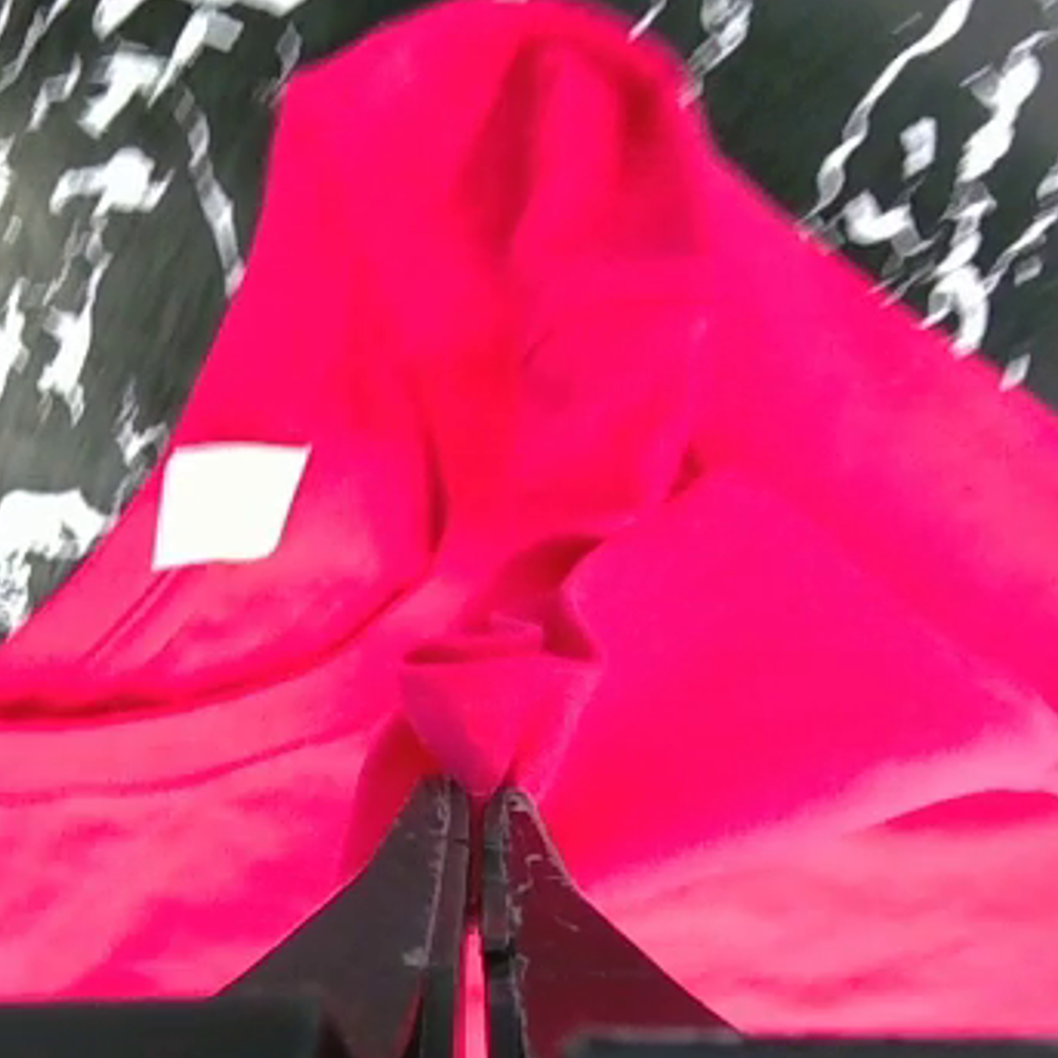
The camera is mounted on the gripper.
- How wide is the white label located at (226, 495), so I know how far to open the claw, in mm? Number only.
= 29
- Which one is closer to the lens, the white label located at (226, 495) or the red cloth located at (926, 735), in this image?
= white label
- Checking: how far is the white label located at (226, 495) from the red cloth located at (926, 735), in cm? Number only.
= 19.1
